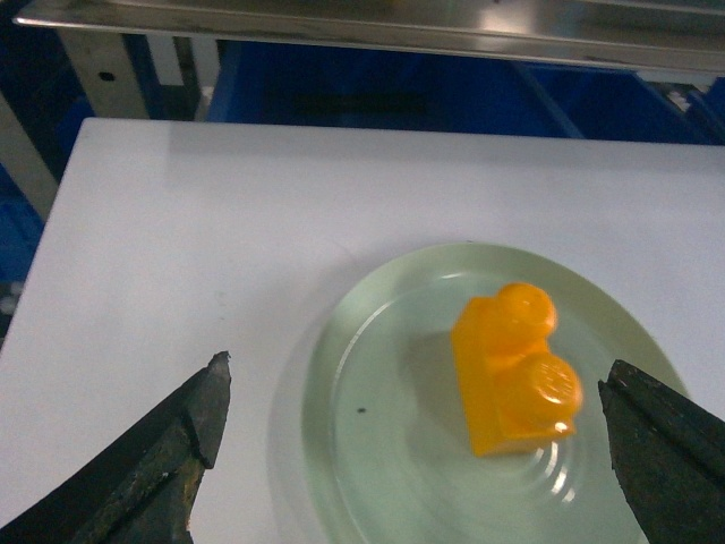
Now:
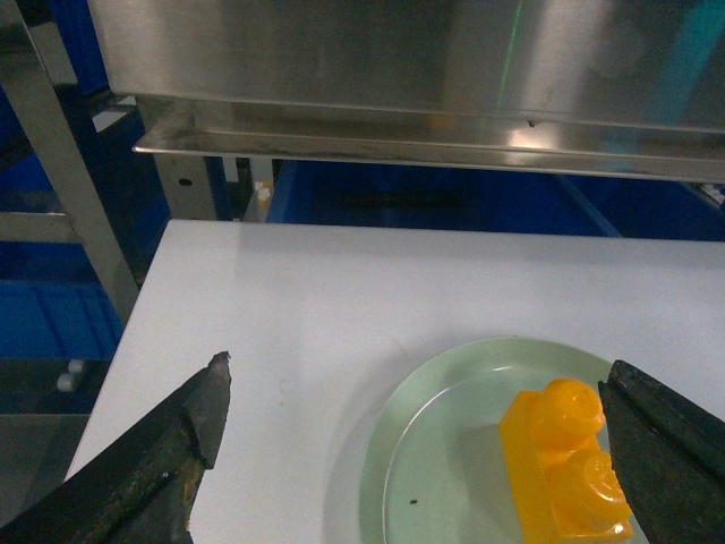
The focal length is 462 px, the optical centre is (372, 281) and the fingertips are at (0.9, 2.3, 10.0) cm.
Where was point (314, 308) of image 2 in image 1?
[255, 216]
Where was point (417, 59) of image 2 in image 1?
out of view
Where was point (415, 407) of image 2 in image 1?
[364, 316]
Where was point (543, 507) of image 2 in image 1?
[489, 409]
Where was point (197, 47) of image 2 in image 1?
out of view
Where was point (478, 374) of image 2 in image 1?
[430, 281]
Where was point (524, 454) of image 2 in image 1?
[473, 360]
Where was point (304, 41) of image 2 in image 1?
out of view
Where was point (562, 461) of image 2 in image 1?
[510, 365]
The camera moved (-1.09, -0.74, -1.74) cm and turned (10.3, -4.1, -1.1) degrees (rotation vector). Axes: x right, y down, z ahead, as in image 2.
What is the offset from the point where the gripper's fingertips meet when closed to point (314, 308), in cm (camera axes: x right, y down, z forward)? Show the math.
In image 1: (255, 216)
Lens distortion: small
With the camera's turn undone = (255, 216) rotated by (-10.3, 4.1, 1.1) degrees = (291, 298)
Shift in x = 291 - 314 = -23 px
Pixels from centre = 291 - 372 = -81 px
Depth = (focal length * move right - pixels from centre * move ahead) / shift = (462 * (-1.09) - (-81) * (-1.74)) / (-23) = (-503.58 - 140.94) / (-23) = -644.52 / (-23) = 28.0 cm
Right of the camera = (x - centre x) * depth / focal length = (314 - 372) * 28.0 / 462 = -3.5 cm
Down from the camera = (y - centre y) * depth / focal length = (308 - 281) * 28.0 / 462 = 1.6 cm
Offset = (right, down, depth) - fingertips = (-3.5, 1.6, 28.0) - (0.9, 2.3, 10.0) = (-4.4, -0.7, 18.0) cm
Between the fingers? no
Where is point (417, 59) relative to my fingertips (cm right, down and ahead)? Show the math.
In image 1: out of view, so can't triangulate
Estimated depth ~ 22.7 cm
Right of the camera = (x - centre x) * depth / focal length = (417 - 372) * 22.7 / 462 = 2.2 cm
Down from the camera = (y - centre y) * depth / focal length = (59 - 281) * 22.7 / 462 = -10.9 cm
Offset = (right, down, depth) - fingertips = (2.2, -10.9, 22.7) - (0.9, 2.3, 10.0) = (1.3, -13.2, 12.7) cm
Between the fingers? no
